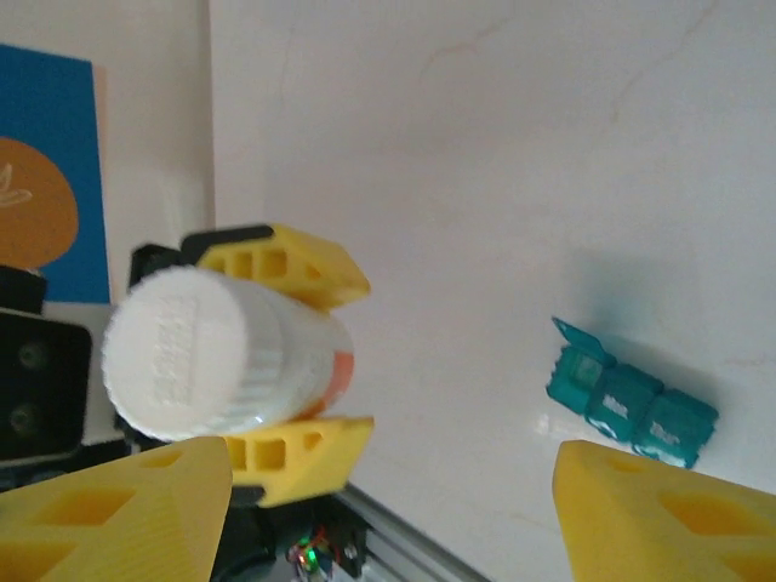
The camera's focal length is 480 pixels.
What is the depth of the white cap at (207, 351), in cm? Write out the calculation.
Actual span ~ 4.2 cm
Edges: (104, 356), (282, 349)
Apparent span = sqrt((282 - 104)**2 + (356 - 349)**2) = 178 px
Distance from the camera = focal length * actual span / apparent span = 480 * 4.2 / 178 = 11.3 cm
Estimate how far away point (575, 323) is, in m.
0.308
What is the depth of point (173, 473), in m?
0.075
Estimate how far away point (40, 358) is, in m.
0.142
